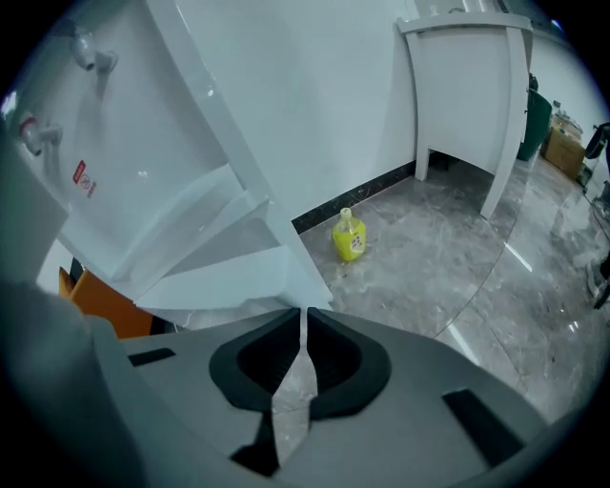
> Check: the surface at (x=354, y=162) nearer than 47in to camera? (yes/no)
Yes
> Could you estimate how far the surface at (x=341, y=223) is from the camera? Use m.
0.419
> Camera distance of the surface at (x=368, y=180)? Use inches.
25.1
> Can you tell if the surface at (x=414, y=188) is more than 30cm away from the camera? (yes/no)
Yes
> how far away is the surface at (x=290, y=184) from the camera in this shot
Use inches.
20.5
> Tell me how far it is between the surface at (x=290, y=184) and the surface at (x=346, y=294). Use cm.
44.2
